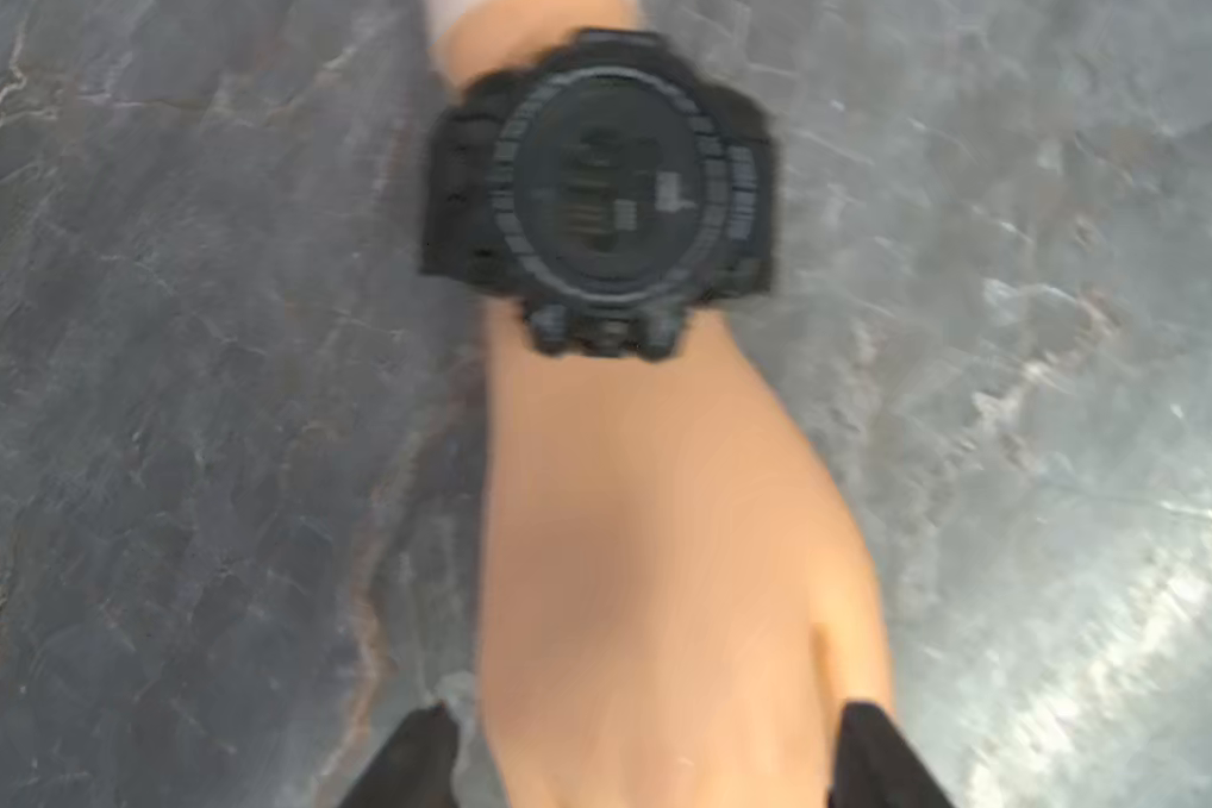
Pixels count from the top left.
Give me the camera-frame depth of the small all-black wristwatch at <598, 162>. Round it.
13 cm

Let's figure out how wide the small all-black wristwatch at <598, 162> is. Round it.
6 cm

